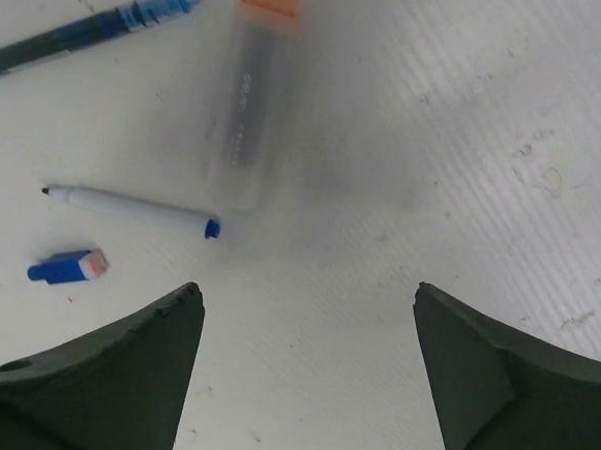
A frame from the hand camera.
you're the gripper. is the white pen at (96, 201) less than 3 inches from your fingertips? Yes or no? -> No
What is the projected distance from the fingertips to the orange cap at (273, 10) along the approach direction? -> 76 millimeters or so.
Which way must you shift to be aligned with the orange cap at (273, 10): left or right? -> Going by the photo, left.
